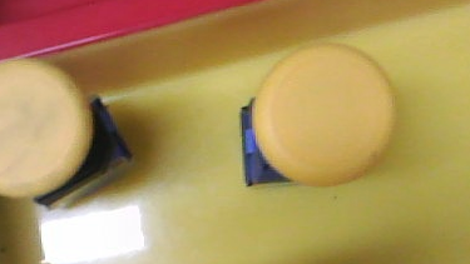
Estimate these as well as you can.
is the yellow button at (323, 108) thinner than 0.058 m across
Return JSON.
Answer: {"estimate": true}
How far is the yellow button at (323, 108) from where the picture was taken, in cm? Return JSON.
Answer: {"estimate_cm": 16.9}
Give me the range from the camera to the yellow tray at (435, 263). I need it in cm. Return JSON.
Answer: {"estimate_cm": 23.8}
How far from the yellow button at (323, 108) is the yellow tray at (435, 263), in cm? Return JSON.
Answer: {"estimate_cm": 10.3}
